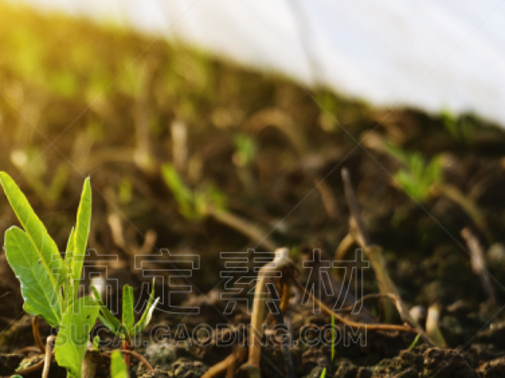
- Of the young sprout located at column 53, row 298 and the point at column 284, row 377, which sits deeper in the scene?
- The point at column 284, row 377.
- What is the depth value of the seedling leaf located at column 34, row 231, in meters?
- 0.331m.
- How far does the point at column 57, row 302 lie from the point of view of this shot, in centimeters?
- 33.1cm.
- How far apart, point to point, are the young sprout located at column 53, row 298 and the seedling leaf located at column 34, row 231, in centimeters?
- 2.3cm.
